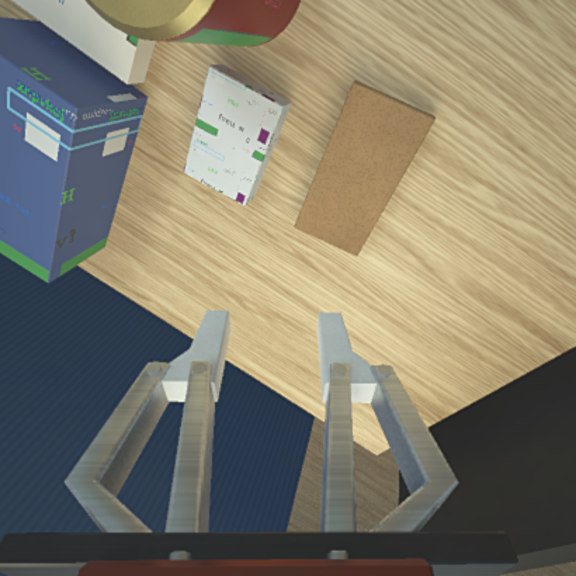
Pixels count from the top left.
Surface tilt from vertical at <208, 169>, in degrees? 90
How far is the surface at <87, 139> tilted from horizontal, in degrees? 90
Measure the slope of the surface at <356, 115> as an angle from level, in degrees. 0
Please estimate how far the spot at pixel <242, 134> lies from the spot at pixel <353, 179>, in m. 0.082
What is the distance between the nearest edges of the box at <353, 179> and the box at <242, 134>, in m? 0.034
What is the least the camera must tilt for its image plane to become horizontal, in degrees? 38
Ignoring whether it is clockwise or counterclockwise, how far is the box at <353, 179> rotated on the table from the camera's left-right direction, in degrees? 70
